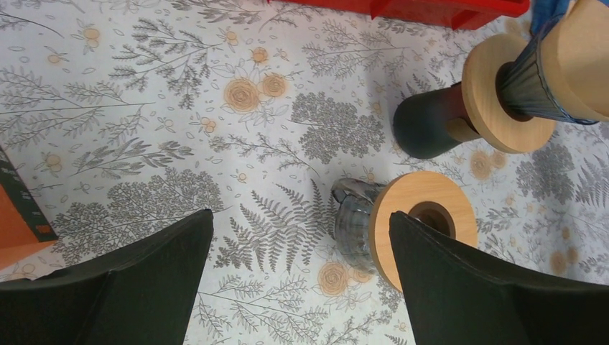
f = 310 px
Q: From this vantage point, how far off is point (322, 185)?
A: ~37.3 cm.
Q: From this vantage point, how far off is point (105, 224)?
A: ~29.1 cm.
Q: From this vantage point, how far off is point (353, 37)?
A: ~41.4 cm.
Q: From this vantage point, how far off is point (457, 271)?
A: ~8.4 cm.
Q: From this vantage point, how far off is point (405, 125)?
A: ~39.8 cm.
Q: From this vantage point, how far off is point (402, 94)?
A: ~43.1 cm.
